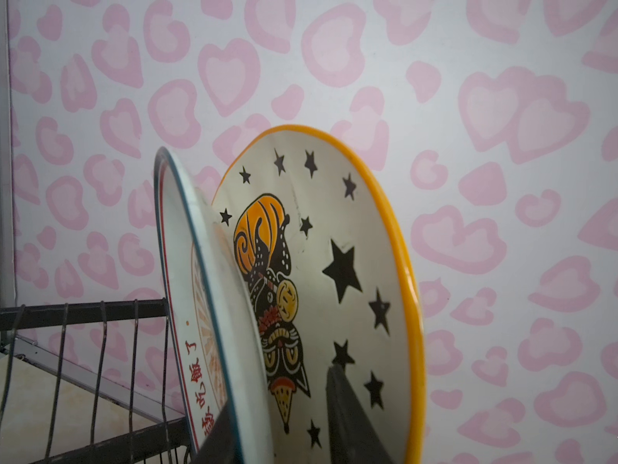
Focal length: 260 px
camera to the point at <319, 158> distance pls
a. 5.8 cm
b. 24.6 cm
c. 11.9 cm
c
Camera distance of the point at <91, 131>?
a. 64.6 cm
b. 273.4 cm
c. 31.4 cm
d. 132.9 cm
c
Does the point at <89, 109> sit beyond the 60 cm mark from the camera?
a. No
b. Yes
a
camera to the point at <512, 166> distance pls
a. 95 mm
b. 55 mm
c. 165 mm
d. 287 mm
d
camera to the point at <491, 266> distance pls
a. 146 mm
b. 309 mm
b
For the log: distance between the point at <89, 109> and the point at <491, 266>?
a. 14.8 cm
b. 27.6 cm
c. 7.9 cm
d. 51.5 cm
d
